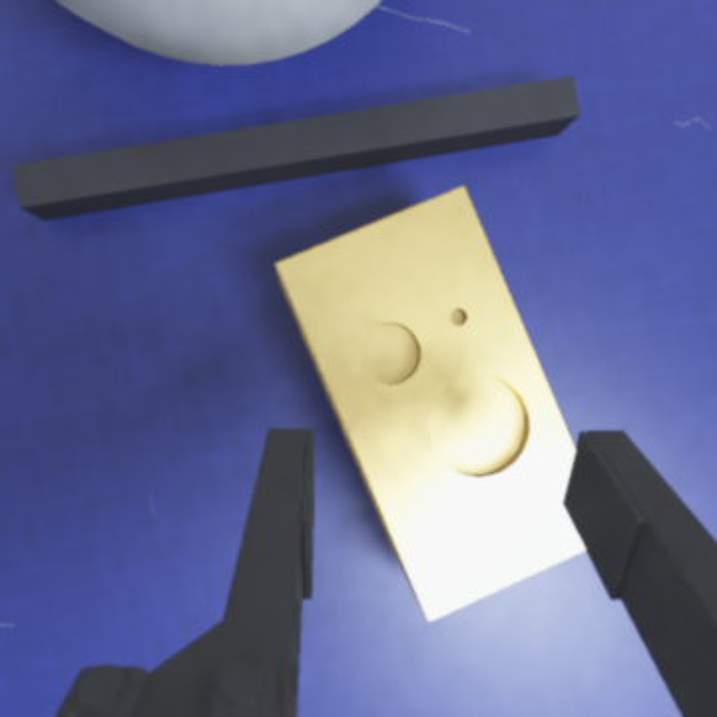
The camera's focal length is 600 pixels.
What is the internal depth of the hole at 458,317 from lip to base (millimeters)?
Approx. 4 mm
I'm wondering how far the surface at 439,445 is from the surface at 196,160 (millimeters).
Approx. 101 mm
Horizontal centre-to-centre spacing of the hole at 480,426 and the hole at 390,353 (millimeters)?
Approx. 29 mm
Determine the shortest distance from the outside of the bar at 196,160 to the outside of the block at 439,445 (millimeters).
Approx. 19 mm
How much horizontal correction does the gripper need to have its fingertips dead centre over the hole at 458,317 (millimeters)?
Approx. 34 mm
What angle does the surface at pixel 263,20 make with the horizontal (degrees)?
Approx. 77 degrees
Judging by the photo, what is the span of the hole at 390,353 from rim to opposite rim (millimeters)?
Approx. 15 mm
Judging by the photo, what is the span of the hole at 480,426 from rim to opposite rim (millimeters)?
Approx. 26 mm
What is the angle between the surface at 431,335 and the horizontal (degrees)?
Approx. 1 degree
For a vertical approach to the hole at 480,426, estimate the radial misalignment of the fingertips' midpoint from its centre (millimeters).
Approx. 18 mm
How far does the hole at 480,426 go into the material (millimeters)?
Approx. 5 mm
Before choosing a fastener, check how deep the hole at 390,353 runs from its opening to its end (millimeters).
Approx. 5 mm
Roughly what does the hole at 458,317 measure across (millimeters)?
Approx. 5 mm
